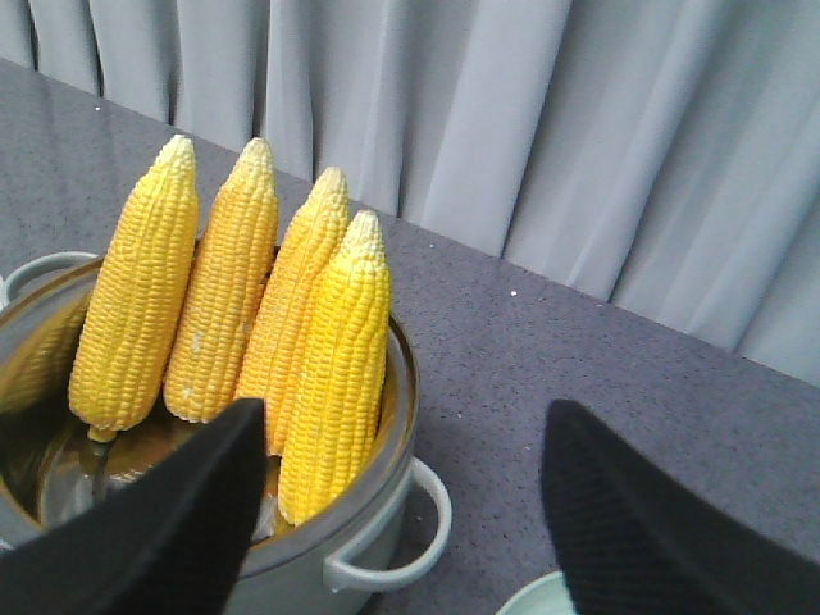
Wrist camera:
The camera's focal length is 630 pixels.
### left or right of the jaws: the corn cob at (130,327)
left

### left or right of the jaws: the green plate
right

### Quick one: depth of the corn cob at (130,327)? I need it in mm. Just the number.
370

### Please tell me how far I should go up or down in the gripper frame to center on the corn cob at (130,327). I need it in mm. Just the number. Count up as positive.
-83

